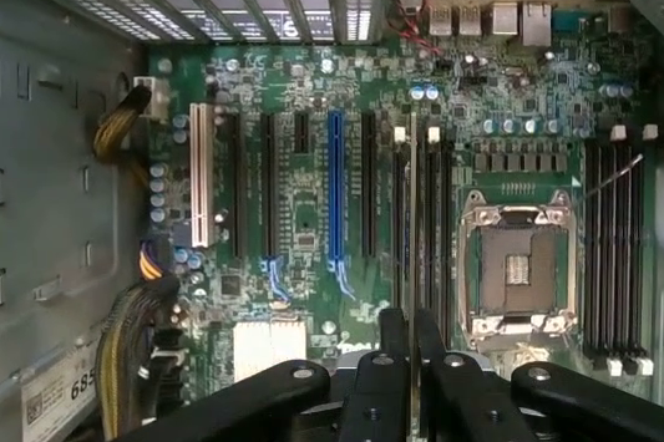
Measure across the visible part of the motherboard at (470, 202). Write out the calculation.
True size ~ 31.5 cm
Opposite edges: (150, 207), (650, 200)
Apparent size = sqrt((650 - 150)**2 + (207 - 200)**2) = 500 px
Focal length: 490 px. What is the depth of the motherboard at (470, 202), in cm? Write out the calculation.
Depth = focal length * true size / apparent size = 490 * 31.5 / 500 = 30.9 cm
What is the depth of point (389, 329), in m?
0.132
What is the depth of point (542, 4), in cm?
27.8
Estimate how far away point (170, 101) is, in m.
0.300
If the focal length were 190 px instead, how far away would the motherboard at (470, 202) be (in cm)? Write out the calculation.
Depth = focal length * true size / apparent size = 190 * 31.5 / 500 = 12.0 cm
